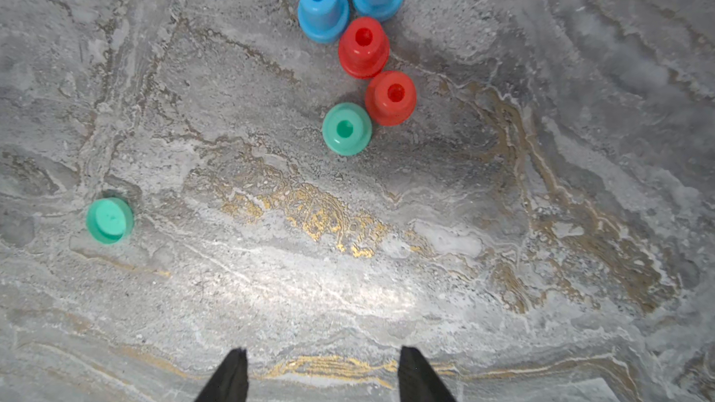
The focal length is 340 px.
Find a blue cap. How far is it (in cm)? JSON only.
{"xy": [322, 6], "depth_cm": 14.7}
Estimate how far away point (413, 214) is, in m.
0.190
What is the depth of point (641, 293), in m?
0.183
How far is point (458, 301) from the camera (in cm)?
19.3
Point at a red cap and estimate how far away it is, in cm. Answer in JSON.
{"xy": [365, 46], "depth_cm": 14.9}
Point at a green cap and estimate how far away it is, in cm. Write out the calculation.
Position in the image: (109, 220)
Edge pixels: (86, 220), (133, 220)
Size in pixels = 133 - 86 = 47 px
True size ≈ 3.0 cm
Depth = focal length · true size / size in pixels = 340 · 3.0 / 47 = 21.7 cm
